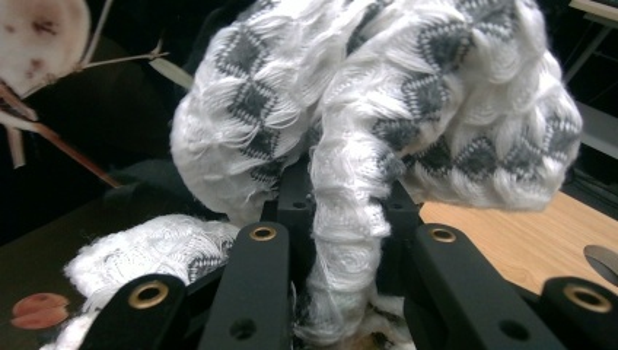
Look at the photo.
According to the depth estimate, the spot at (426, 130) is 8 cm from the camera.
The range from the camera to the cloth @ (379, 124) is 7 cm.
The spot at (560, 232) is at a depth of 31 cm.
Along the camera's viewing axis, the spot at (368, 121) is 7 cm out.
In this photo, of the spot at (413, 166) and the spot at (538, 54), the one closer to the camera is the spot at (538, 54).
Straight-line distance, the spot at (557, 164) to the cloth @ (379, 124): 5 cm.
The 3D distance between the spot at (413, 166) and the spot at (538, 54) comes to 4 cm.
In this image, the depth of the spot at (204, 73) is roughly 8 cm.
